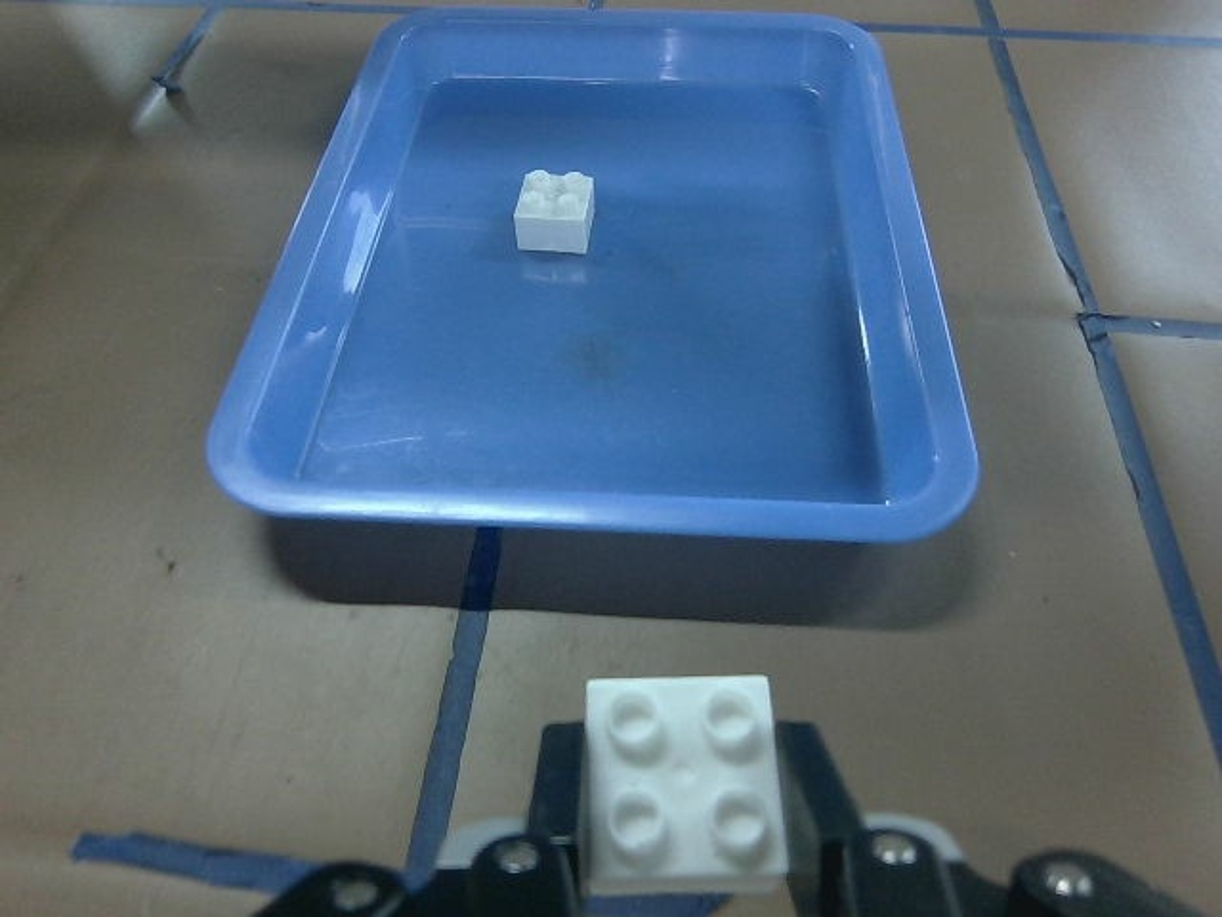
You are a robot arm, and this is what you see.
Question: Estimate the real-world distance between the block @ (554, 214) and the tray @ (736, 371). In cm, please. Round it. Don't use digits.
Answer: eleven centimetres

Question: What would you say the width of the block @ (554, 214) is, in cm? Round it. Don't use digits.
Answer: three centimetres

